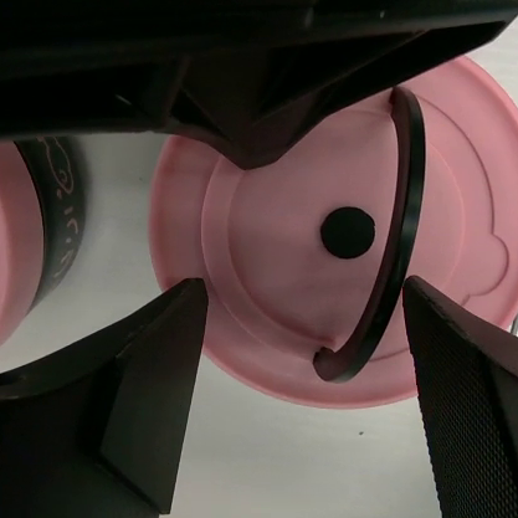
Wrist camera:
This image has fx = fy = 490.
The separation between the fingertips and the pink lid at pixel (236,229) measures 0.027 metres.
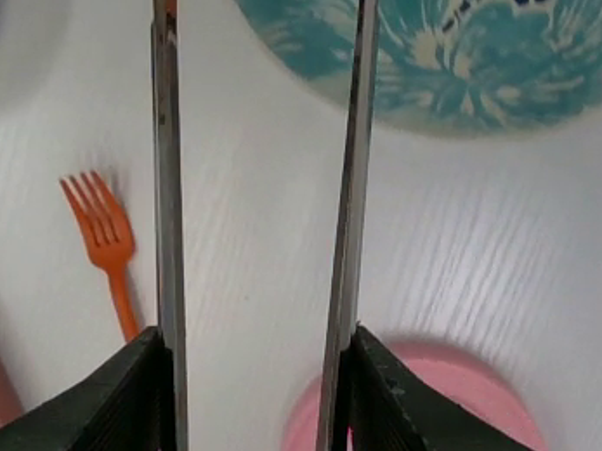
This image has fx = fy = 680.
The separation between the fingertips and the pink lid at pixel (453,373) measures 0.174 metres.
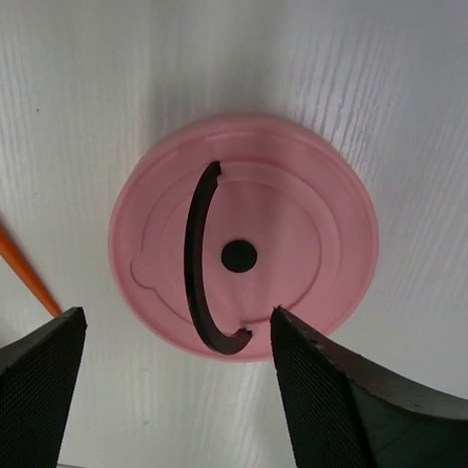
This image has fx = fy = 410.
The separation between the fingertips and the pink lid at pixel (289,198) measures 0.075 metres.
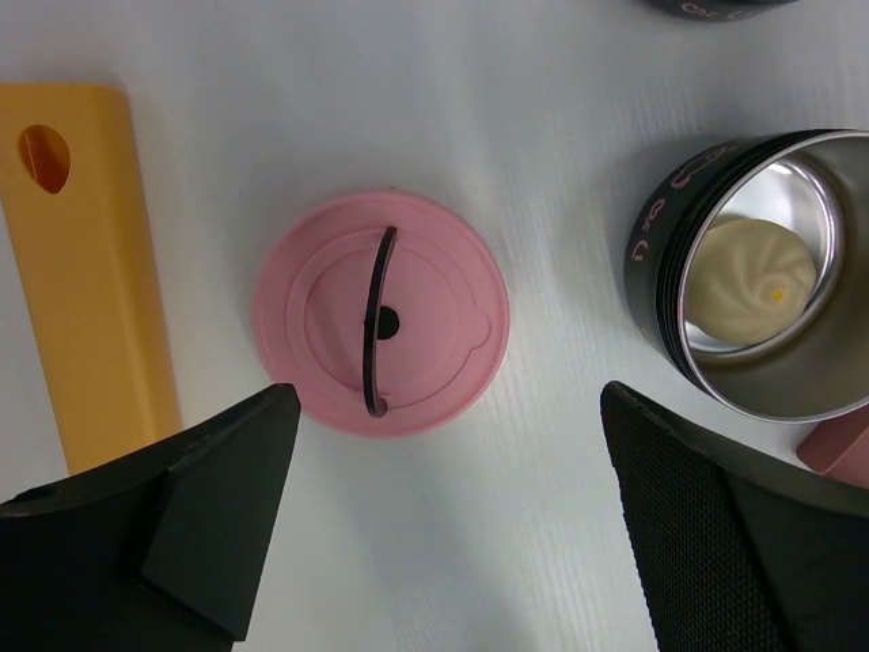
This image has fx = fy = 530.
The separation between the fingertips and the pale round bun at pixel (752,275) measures 0.164 metres.
